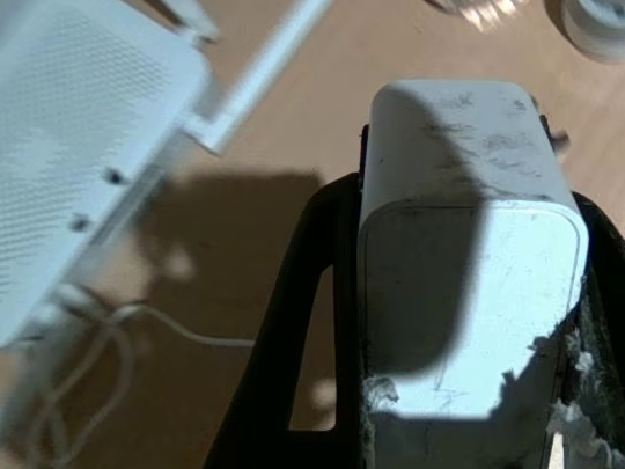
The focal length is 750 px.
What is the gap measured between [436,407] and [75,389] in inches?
15.17

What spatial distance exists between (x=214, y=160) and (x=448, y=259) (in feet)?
1.274

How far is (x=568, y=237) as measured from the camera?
0.094m

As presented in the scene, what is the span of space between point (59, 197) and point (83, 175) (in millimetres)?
19

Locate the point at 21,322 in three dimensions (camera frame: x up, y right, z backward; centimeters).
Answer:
(-5.0, -16.2, -43.8)

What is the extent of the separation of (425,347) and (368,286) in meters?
0.012

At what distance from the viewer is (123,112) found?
1.498ft

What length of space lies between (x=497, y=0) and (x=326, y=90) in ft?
0.383

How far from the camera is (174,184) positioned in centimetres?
47.6

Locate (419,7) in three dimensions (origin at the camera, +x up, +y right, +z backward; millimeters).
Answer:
(144, 69, -473)

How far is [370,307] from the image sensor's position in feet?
0.333

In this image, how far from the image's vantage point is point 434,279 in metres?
0.098

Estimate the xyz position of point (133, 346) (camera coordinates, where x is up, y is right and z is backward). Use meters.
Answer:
(-0.066, -0.104, -0.454)

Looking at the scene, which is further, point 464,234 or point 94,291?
point 94,291

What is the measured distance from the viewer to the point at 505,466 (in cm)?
11.2

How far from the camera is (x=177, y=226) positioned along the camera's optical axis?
469 millimetres

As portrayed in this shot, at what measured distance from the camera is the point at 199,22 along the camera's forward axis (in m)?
0.471

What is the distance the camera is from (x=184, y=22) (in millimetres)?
493

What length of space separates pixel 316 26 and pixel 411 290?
1.348ft

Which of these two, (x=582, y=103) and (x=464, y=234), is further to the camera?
(x=582, y=103)

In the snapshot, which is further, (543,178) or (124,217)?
(124,217)
